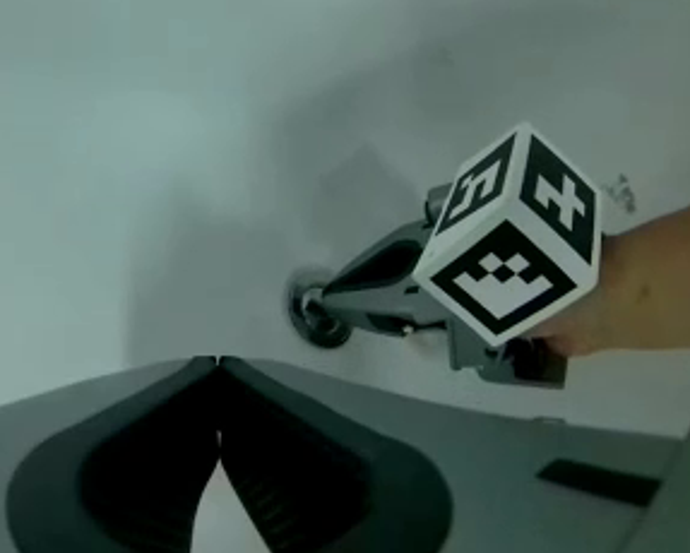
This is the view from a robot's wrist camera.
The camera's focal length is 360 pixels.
the spot at (506, 320) depth: 0.206 m
the spot at (395, 316)–the spot at (506, 320) distance: 0.084 m
camera depth of the spot at (433, 313): 0.249 m
the spot at (433, 313) distance from the spot at (251, 393): 0.171 m
depth reading for the spot at (395, 316): 0.273 m
shallower of the spot at (352, 272) and the spot at (251, 393): the spot at (251, 393)
line length the spot at (438, 320) to the spot at (352, 272): 0.078 m
range to the spot at (438, 320): 0.257 m
